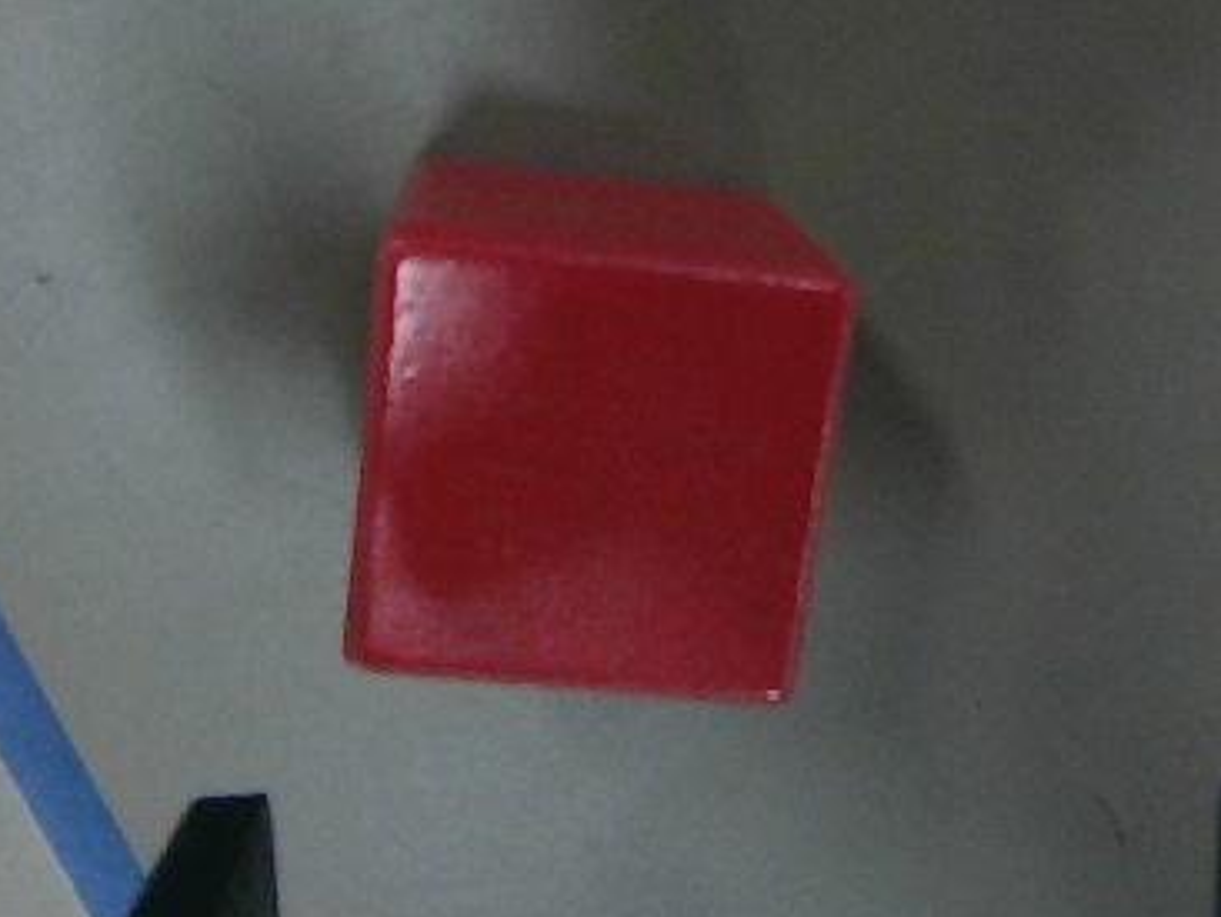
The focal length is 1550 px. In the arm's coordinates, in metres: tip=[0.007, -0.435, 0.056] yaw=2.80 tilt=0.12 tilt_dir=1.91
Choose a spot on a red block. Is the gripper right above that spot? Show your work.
Red block: pixel (602, 358)
Spot straight below the gripper: (676, 591)
Error right in the image ≈ -0.013 m
Error up in the image ≈ 0.048 m
Image right, in the arm's axes = (cos(yaw), sin(yaw)) = (cos(2.80), sin(2.80)) = (-0.942, 0.335)
Image up, in the arm's axes = (-sin(yaw), cos(yaw)) = (-0.335, -0.942)
Move = error right × image right + error up × image up = -0.013 × (-0.942, 0.335) + 0.048 × (-0.335, -0.942) = (-0.004, -0.050) m
Goal = tip + move = (0.007, -0.435) + (-0.004, -0.050) = (0.003, -0.485) m
Distance to move = √((-0.004)² + (-0.050)²) = 0.050 m
Lined up (within 0.02 m)? 0.050 ≥ 0.02, so no
